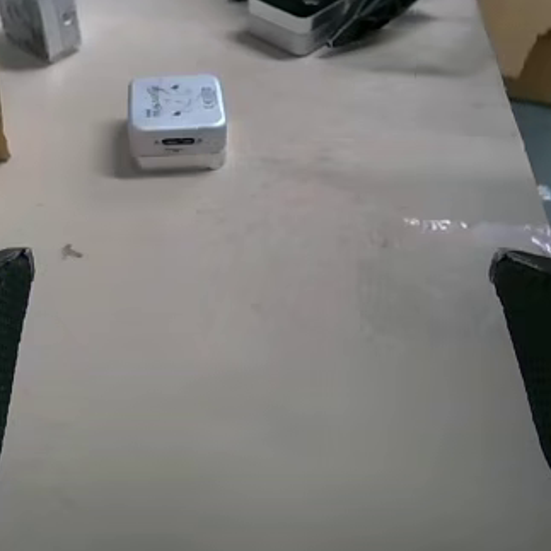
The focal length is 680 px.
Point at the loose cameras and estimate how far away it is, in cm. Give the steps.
Position in the image: (176, 120)
Edge pixels: (127, 121), (226, 121)
Size in the image = 226 − 127 = 99 px
True size ≈ 3.9 cm
Depth = focal length × true size ÷ size in the image = 680 × 3.9 ÷ 99 = 26.8 cm
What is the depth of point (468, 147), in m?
0.29
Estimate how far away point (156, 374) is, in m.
0.20
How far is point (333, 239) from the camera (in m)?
0.25
